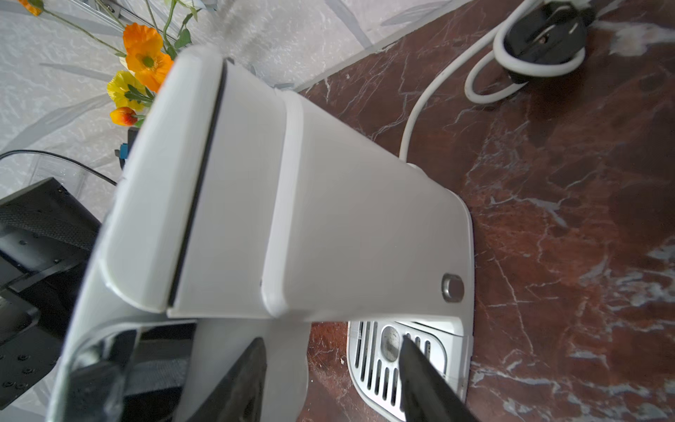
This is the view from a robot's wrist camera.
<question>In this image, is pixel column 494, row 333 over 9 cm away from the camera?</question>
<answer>yes</answer>
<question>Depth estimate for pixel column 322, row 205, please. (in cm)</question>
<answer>Looks like 9.7 cm.</answer>
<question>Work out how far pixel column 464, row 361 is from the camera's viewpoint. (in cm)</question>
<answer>It's about 18.4 cm away.</answer>
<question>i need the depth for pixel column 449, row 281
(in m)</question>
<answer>I'd say 0.172 m.</answer>
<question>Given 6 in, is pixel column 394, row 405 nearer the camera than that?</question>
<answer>no</answer>
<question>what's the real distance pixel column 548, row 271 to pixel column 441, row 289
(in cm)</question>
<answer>Estimated: 7.9 cm.</answer>
